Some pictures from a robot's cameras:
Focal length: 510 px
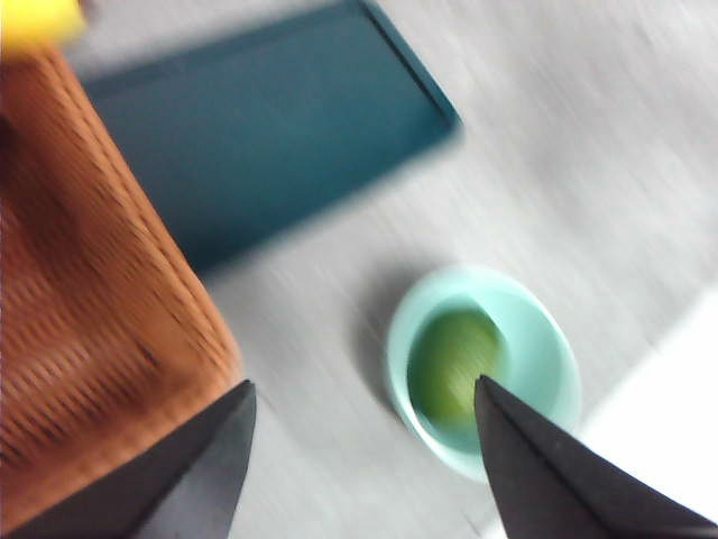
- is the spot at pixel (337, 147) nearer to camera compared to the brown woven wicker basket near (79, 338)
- No.
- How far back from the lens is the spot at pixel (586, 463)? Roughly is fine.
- 8 centimeters.
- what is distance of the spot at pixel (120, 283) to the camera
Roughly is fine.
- 28 centimeters.
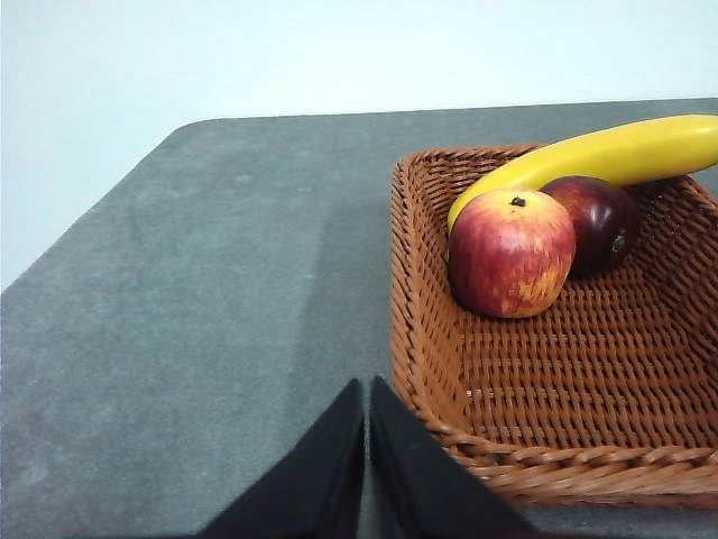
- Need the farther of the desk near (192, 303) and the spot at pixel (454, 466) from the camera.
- The desk near (192, 303).
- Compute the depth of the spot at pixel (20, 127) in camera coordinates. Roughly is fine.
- 71 centimeters.
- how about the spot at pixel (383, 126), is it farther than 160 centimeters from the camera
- No.
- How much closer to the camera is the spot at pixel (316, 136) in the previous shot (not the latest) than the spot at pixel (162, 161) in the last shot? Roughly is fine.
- 22 centimeters.
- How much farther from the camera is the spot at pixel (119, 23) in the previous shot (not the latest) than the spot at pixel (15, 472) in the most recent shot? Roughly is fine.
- 11 centimeters.
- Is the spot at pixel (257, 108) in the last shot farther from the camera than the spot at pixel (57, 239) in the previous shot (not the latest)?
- Yes.
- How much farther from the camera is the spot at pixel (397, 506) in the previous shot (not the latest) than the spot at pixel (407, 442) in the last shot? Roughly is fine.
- 23 centimeters.
